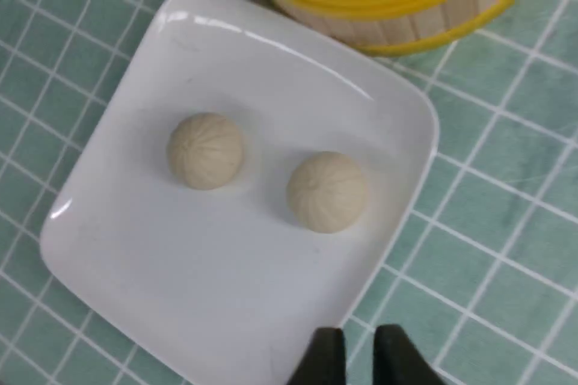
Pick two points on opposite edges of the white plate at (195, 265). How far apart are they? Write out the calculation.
True size ≈ 25.9 cm
Endpoints: (152, 354), (323, 36)
Apparent size = sqrt((323 - 152)^2 + (354 - 36)^2) = 361 px
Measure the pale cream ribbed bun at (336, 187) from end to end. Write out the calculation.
True size ≈ 5.4 cm
Endpoints: (292, 211), (362, 174)
Apparent size = sqrt((362 - 292)^2 + (211 - 174)^2) = 79 px
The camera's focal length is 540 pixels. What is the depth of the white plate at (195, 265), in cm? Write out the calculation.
Distance = focal length * true size / apparent size = 540 * 25.9 / 361 = 38.7 cm
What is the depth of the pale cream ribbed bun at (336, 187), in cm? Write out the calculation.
Distance = focal length * true size / apparent size = 540 * 5.4 / 79 = 36.9 cm
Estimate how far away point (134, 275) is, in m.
0.42
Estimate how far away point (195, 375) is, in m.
0.39
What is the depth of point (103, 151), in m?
0.43
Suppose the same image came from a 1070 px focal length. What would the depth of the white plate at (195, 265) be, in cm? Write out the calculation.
Distance = focal length * true size / apparent size = 1070 * 25.9 / 361 = 76.8 cm
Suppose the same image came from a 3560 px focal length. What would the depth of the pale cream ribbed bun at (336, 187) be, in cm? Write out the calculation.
Distance = focal length * true size / apparent size = 3560 * 5.4 / 79 = 243.3 cm
